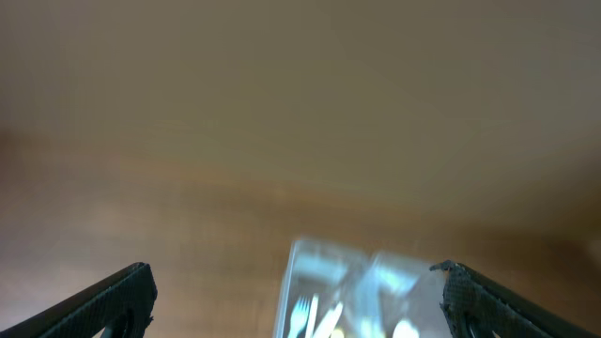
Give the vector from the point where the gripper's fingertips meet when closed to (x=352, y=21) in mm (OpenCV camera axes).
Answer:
(78, -259, 365)

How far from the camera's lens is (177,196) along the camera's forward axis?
60.4 cm

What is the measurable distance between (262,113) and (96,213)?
1.127ft

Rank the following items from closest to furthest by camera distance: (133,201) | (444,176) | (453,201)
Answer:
(133,201)
(444,176)
(453,201)

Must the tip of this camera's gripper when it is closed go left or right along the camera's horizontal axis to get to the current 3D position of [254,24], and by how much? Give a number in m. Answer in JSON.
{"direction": "left", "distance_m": 0.071}

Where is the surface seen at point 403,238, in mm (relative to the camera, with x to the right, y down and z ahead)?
(234, 157, 699)

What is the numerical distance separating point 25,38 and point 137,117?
0.640 ft

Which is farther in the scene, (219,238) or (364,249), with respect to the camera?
(364,249)

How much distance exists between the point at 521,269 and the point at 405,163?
16.00 inches

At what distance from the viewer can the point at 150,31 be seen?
1.557 feet

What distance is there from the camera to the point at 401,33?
1.549ft

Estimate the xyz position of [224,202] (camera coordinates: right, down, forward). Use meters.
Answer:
(-0.158, 0.067, 0.628)

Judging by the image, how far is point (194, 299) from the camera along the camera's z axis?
47.3 centimetres

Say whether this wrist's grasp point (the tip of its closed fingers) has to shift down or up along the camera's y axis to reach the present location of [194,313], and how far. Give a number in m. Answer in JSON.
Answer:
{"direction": "down", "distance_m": 0.184}

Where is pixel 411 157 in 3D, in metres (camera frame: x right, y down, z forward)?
(0.236, -0.027, 0.652)

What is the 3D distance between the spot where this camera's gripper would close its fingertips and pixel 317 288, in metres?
0.483

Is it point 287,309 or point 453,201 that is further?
point 453,201

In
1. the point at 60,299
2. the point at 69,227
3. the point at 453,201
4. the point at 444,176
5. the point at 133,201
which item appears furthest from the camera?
the point at 453,201

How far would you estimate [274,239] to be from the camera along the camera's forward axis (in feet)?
1.954

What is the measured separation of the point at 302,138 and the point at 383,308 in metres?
0.354

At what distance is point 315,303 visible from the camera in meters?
0.522

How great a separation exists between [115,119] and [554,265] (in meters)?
1.094

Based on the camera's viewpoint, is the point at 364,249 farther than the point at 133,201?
Yes

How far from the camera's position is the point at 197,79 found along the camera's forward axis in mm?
531

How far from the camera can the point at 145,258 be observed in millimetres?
497

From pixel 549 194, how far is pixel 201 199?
81.5cm

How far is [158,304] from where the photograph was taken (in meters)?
0.452
